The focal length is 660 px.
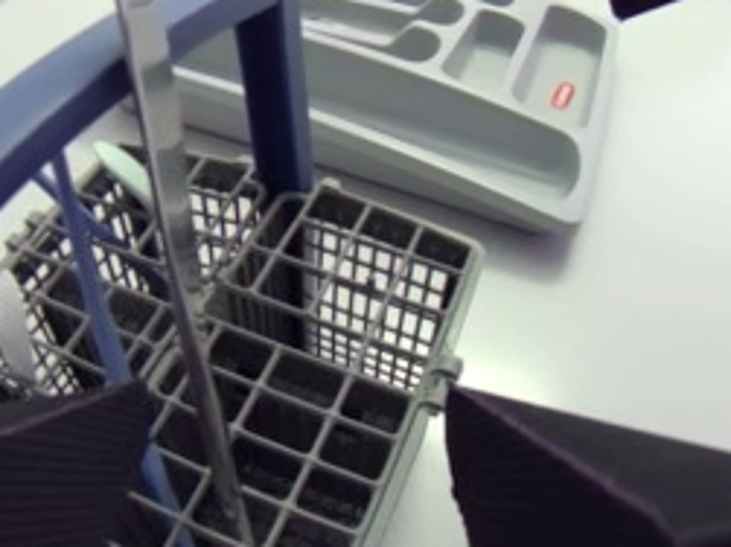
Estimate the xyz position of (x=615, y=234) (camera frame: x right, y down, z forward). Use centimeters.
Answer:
(15.9, -2.3, 39.9)

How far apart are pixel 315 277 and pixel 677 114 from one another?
0.419 metres

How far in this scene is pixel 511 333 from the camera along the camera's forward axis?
345mm

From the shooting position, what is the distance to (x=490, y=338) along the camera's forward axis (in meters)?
0.342

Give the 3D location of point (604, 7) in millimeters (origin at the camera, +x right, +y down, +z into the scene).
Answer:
(258, -278, 629)

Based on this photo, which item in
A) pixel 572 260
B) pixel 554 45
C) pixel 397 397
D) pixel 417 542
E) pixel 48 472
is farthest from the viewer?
pixel 554 45

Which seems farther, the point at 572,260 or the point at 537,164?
the point at 537,164

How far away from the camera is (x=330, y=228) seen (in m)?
0.216

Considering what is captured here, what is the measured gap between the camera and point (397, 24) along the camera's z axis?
536 mm

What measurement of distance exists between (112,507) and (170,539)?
0.068m

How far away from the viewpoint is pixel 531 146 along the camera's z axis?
42.1 centimetres

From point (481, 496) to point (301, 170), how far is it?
0.481ft

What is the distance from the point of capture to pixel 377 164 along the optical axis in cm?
39.2

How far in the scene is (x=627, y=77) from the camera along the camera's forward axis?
0.530m

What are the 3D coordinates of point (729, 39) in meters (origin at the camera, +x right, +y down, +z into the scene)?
(0.402, -0.247, 0.610)

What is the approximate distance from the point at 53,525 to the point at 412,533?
0.222 m

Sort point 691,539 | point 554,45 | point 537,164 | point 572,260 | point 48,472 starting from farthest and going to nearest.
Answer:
1. point 554,45
2. point 537,164
3. point 572,260
4. point 48,472
5. point 691,539

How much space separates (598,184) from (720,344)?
5.61 inches

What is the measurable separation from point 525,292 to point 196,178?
0.207 metres

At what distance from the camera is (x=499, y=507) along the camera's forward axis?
3.44 inches

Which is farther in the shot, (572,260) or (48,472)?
(572,260)

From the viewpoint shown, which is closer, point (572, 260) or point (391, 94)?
point (572, 260)

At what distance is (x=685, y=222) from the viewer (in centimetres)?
40.9
